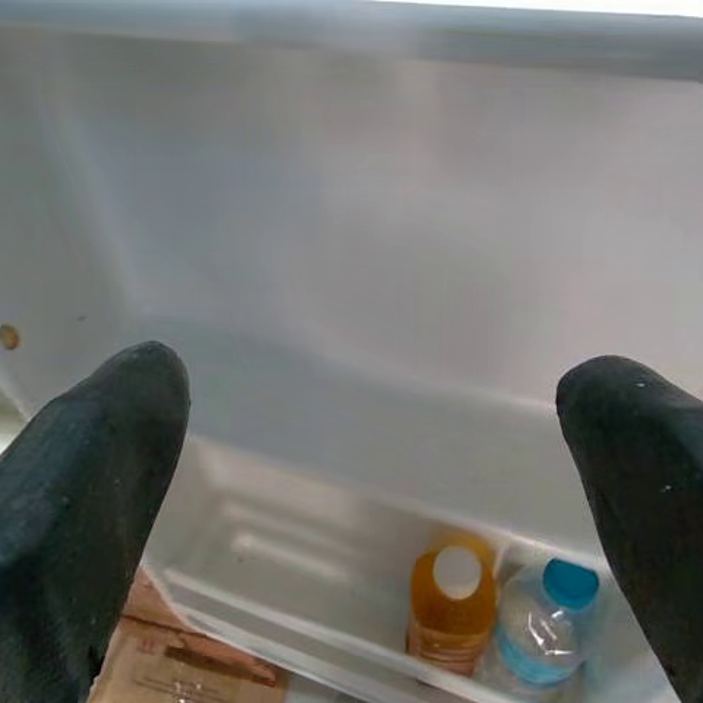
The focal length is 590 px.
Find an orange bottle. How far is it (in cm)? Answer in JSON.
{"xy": [451, 604], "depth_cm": 40.1}
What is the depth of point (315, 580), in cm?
50.7
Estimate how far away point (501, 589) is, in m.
0.417
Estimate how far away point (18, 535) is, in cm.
5.6
